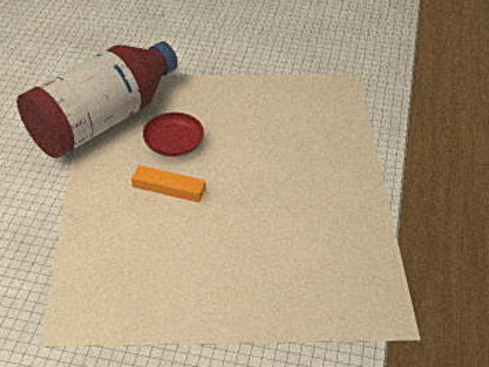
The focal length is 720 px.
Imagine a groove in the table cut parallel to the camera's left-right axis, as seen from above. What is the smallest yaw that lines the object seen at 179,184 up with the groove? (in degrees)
Approximately 16 degrees

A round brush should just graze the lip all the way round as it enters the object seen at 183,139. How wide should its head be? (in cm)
Approximately 5cm

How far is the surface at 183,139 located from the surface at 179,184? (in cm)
Approximately 7cm

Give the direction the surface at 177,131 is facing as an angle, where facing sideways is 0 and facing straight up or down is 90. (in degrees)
Approximately 89 degrees

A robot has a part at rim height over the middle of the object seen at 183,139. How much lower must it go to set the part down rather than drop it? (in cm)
Approximately 1cm

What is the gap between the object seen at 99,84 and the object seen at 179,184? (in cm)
Approximately 5cm

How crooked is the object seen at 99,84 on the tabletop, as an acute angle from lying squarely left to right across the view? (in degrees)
Approximately 46 degrees

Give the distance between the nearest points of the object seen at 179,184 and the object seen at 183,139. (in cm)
Approximately 2cm

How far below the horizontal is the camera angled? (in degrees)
Approximately 45 degrees

